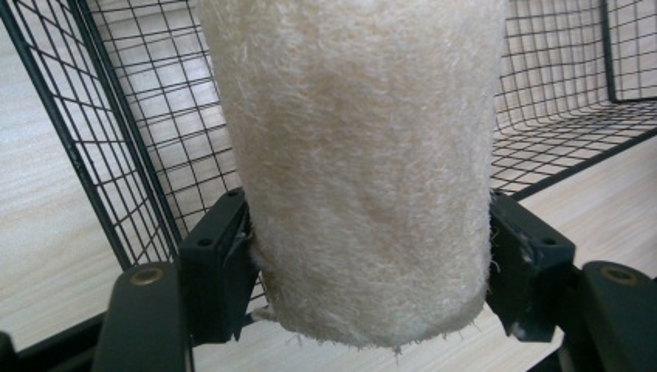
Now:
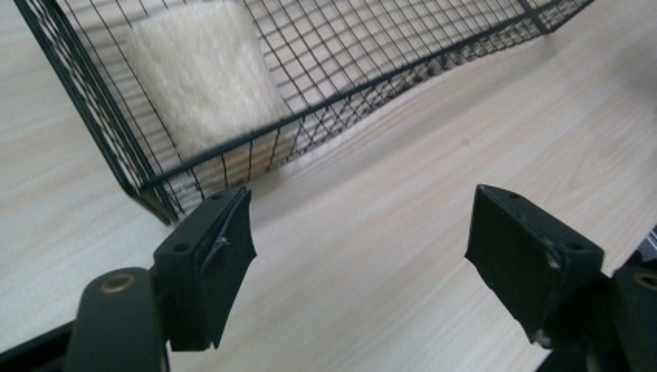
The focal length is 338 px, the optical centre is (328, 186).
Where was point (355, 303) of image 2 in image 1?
[342, 352]
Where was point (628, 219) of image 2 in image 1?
hidden
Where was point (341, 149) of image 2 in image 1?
hidden
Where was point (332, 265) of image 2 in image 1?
hidden
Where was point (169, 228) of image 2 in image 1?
hidden
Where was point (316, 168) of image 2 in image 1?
hidden
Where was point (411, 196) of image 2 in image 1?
hidden
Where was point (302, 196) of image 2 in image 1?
hidden
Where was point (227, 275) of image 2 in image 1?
on the gripper
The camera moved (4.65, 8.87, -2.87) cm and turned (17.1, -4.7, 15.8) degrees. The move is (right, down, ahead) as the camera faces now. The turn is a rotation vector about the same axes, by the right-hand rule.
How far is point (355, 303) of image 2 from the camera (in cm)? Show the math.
Match in image 1: (342, 352)
Lens distortion: small
With the camera's turn undone = (342, 352) rotated by (-17.1, 4.7, -15.8) degrees = (448, 488)
Parallax in y = 488 - 303 = 185 px
Pixels from centre = 488 - 186 = 302 px
Depth = (focal length × move down - pixels from centre × move ahead) / parallax = (338 × 8.87 - 302 × (-2.87)) / 185 = (2998.06 - (-866.74)) / 185 = 3864.8 / 185 = 20.9 cm
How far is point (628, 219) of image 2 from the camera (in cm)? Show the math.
Match in image 1: hidden, so can't triangulate
Depth by eye ≈ 28.4 cm
